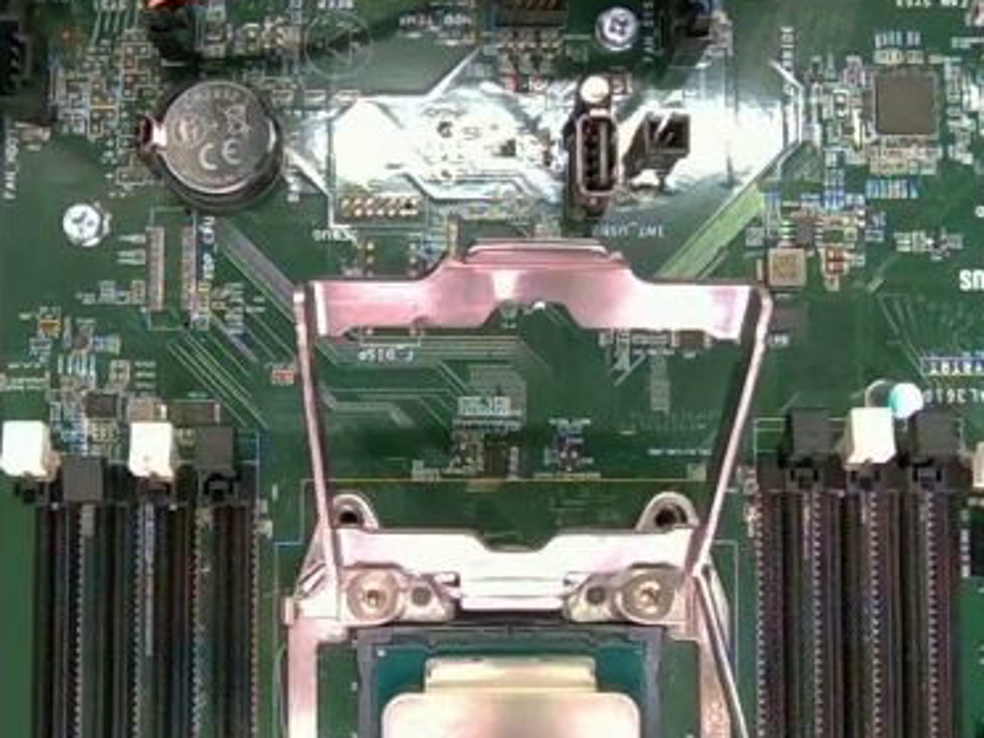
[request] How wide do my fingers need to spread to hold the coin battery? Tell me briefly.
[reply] Probably around 22 millimetres.
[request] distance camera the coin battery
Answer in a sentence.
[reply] It's roughly 181 millimetres from the lens.
